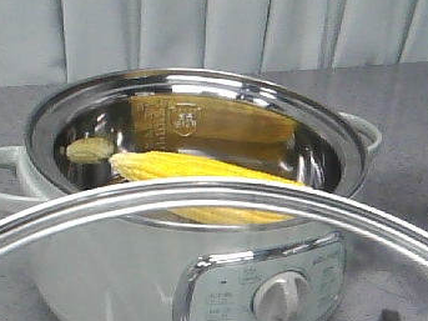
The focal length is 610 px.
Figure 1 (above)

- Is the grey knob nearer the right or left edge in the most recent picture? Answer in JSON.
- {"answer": "right"}
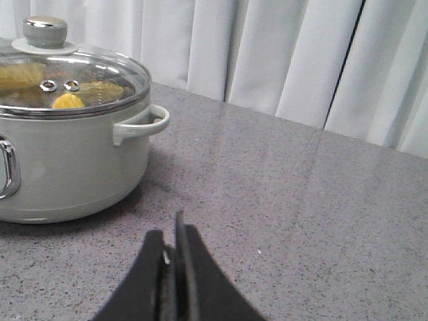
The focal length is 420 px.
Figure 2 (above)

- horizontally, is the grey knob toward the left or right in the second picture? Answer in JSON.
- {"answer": "left"}
